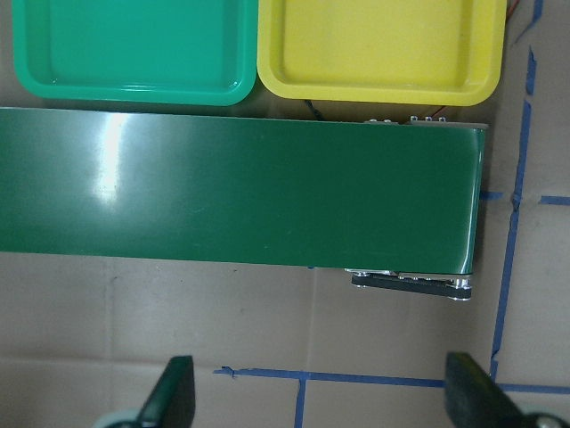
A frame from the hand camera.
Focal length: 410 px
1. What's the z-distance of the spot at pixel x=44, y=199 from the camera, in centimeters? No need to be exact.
Close to 42 centimeters.
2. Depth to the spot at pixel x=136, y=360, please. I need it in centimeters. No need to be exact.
Approximately 52 centimeters.
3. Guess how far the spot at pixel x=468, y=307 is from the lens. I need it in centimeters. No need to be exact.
Approximately 51 centimeters.
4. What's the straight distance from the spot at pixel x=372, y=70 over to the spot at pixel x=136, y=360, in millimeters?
roughly 456 millimeters
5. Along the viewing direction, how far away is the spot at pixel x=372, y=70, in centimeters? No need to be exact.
The camera is 47 centimeters from the spot at pixel x=372, y=70.
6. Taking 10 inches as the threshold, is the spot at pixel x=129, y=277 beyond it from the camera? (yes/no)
yes
